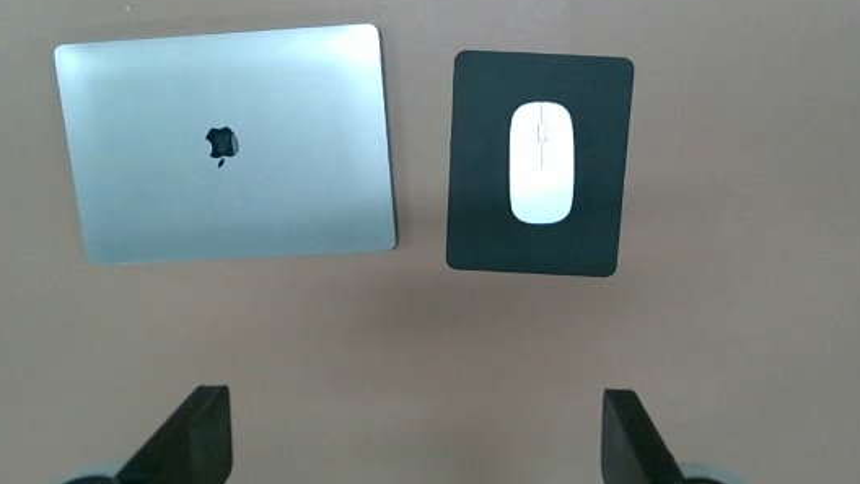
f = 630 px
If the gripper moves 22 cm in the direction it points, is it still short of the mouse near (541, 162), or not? Yes
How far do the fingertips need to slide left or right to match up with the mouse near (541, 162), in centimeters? Right: 8.8 cm
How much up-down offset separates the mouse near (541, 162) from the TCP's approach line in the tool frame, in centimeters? Up: 2.7 cm
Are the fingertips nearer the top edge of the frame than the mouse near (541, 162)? No
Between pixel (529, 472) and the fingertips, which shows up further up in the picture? The fingertips
